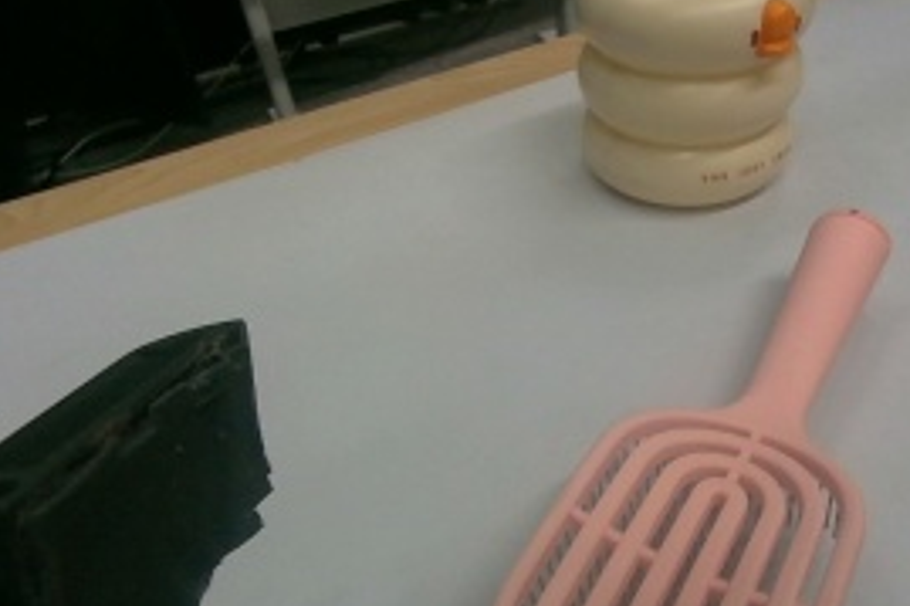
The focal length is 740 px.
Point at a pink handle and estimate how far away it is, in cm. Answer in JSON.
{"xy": [847, 242], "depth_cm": 26.8}
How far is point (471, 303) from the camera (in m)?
0.310
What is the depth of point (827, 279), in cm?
25.7
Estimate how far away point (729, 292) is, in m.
0.304
